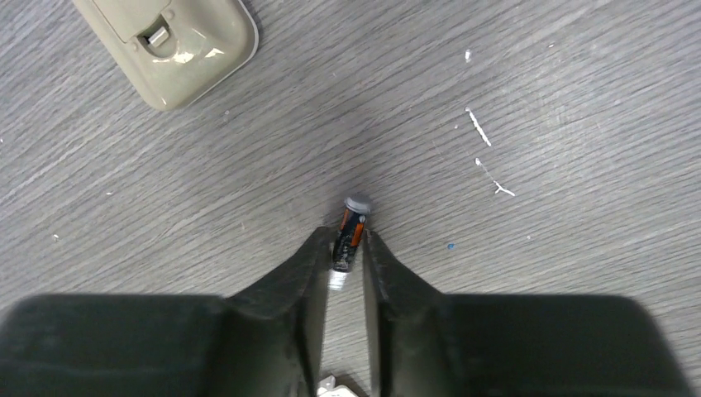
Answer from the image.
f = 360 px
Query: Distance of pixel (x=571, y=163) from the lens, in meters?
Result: 0.129m
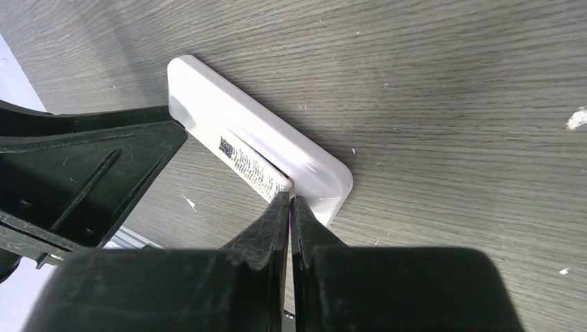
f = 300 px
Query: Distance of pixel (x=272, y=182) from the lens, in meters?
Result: 0.155m
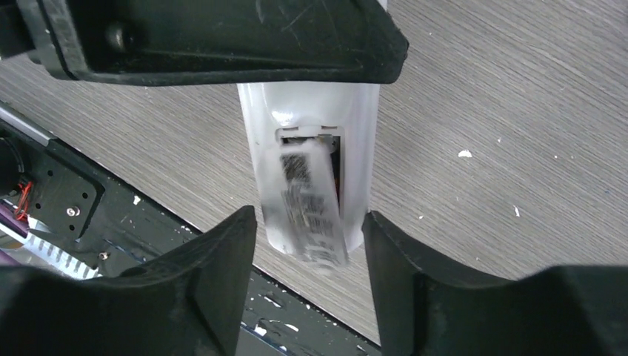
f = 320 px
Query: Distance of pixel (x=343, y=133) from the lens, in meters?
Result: 0.113m
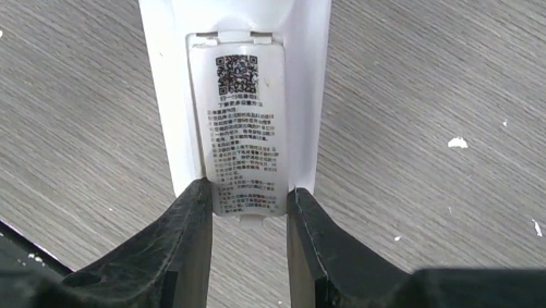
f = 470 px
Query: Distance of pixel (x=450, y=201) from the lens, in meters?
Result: 0.267m
